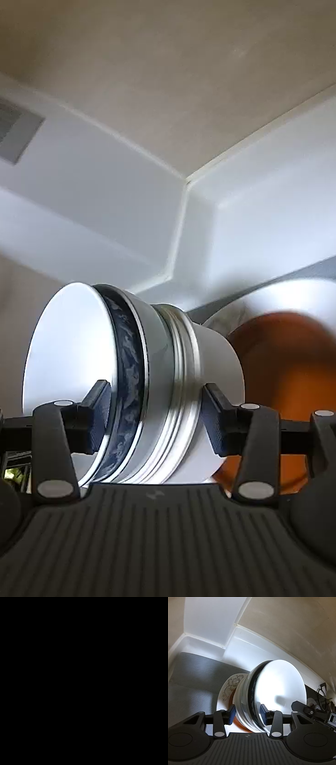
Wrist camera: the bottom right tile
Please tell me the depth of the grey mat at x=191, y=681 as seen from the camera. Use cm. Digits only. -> 22.0
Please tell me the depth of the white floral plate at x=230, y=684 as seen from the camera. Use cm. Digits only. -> 24.1
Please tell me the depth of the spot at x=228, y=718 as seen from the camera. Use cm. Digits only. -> 10.0
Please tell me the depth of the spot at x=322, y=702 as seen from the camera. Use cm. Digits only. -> 51.8
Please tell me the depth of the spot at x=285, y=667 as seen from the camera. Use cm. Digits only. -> 15.5
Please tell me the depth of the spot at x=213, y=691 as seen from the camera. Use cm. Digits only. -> 24.0
